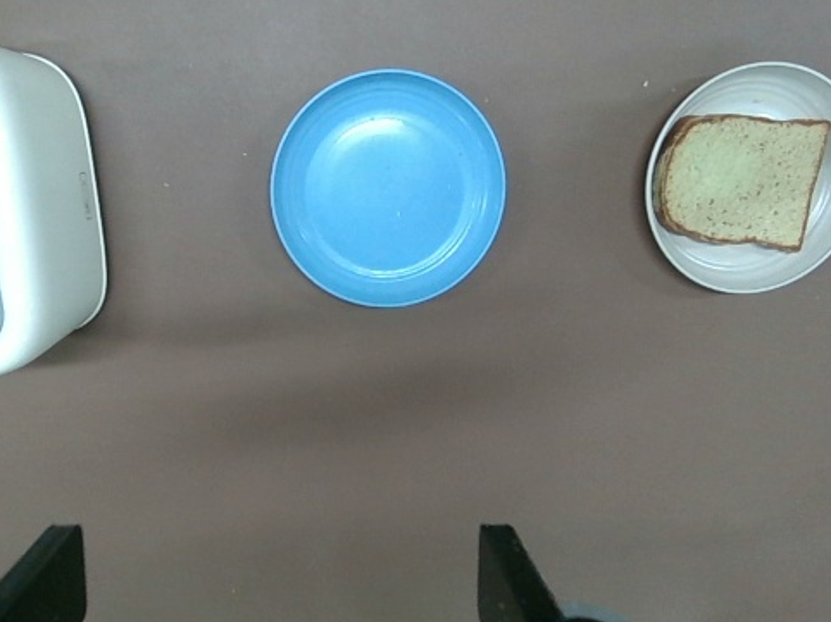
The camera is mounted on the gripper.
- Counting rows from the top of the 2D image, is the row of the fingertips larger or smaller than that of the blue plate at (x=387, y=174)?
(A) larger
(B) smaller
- A
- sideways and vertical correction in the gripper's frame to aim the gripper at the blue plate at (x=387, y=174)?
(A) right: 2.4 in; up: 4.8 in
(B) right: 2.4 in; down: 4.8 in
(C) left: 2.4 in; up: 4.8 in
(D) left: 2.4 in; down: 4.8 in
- A
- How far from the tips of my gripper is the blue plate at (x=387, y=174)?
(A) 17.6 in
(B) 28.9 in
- A
